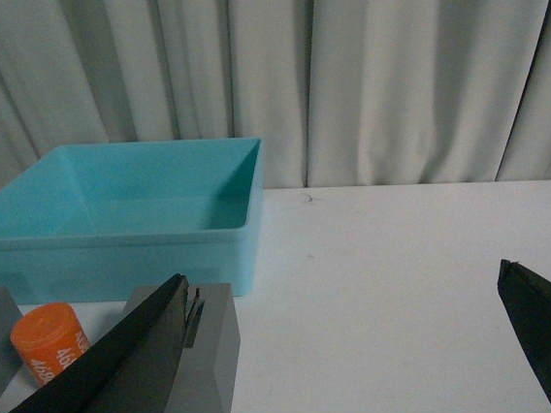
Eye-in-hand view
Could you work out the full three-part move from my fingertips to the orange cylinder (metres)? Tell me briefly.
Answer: The fingertips need to go 0.207 m left, 0.188 m down and 0.128 m forward.
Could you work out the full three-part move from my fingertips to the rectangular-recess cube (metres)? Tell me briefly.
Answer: The fingertips need to go 0.072 m left, 0.181 m down and 0.111 m forward.
